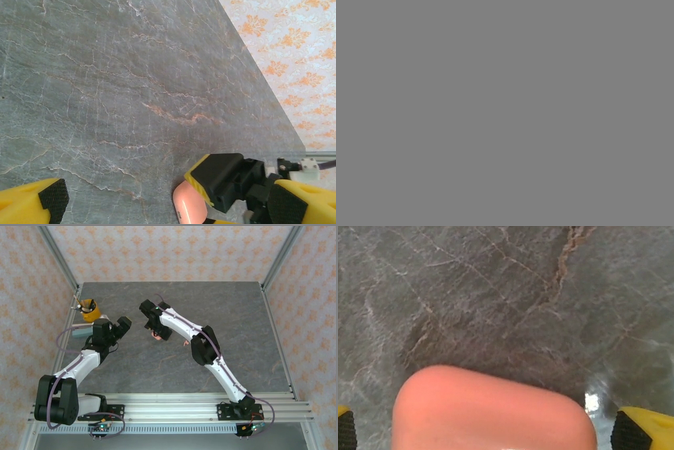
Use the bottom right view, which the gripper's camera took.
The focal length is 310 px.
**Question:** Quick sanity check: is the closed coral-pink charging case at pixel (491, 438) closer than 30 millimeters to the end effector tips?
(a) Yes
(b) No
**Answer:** (a) Yes

